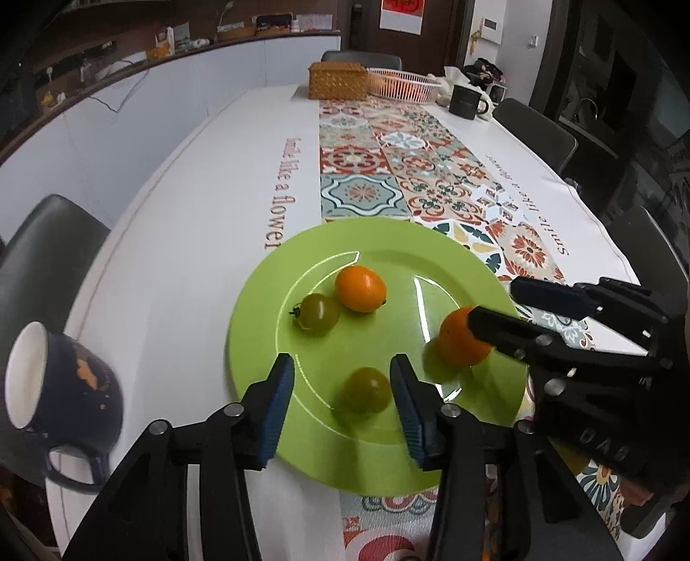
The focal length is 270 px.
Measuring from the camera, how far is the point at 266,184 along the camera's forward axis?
12.04 inches

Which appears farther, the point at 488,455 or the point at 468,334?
the point at 468,334

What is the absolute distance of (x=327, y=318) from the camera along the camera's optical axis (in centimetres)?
17.4

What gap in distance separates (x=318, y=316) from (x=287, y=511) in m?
0.130

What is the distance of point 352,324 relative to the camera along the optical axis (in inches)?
7.54

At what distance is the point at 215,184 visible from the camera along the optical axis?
0.308 meters

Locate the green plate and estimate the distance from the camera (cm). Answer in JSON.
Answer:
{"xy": [259, 345], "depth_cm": 16.6}

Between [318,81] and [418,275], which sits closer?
[418,275]

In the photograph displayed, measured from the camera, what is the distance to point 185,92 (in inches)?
37.82

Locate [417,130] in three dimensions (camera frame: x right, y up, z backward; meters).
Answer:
(0.154, 0.334, -0.455)

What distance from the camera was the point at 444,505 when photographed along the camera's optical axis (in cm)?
4.1

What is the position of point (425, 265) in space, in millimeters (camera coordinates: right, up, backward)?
(72, 24, -221)

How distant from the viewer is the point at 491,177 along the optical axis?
36.3 centimetres

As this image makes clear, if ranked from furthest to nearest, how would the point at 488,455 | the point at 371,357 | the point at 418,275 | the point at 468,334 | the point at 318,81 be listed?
1. the point at 318,81
2. the point at 418,275
3. the point at 371,357
4. the point at 468,334
5. the point at 488,455

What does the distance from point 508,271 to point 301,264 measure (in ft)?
0.688

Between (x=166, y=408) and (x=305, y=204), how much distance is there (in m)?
0.241

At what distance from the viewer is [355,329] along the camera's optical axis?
0.190 m

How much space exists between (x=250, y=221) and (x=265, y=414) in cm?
23.0
